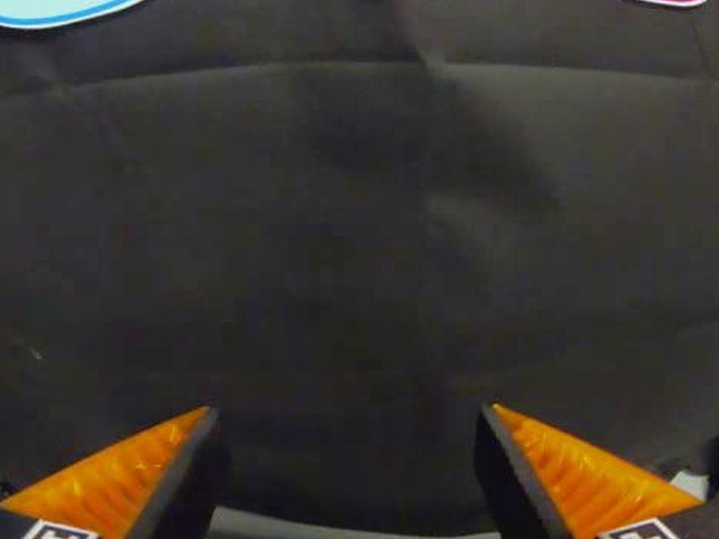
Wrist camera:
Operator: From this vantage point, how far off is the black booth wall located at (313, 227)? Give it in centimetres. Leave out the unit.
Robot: 47.9
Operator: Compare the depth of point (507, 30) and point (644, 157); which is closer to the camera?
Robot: point (507, 30)
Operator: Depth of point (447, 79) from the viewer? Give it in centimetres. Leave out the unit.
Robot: 40.3
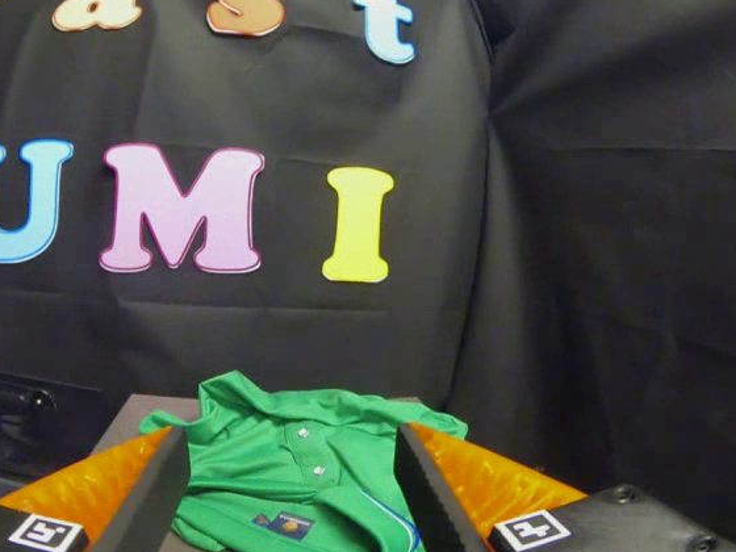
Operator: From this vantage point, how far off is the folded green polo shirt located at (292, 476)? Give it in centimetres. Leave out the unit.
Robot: 32.4
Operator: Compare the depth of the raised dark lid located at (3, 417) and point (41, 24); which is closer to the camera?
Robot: raised dark lid located at (3, 417)
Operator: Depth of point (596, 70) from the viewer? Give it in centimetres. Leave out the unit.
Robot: 71.2
